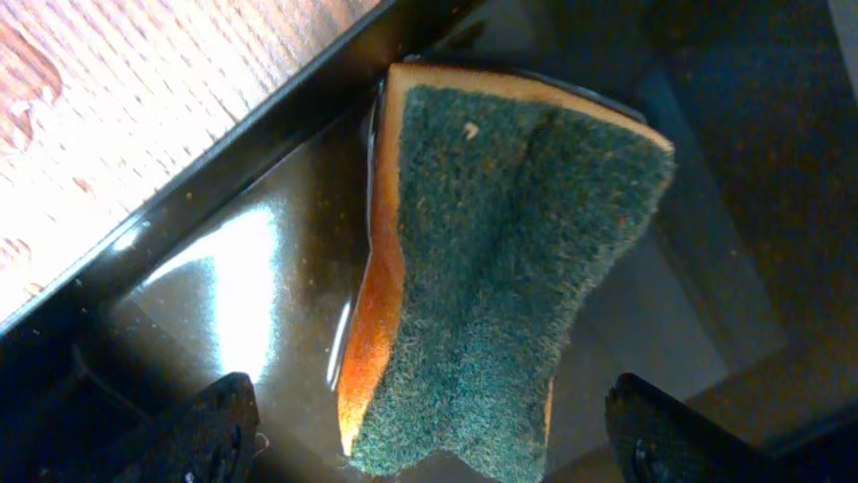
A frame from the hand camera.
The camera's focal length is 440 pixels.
**Question:** Looking at the image, is the green-and-orange sponge at [503, 274] situated on the gripper's left or right?
**Answer:** right

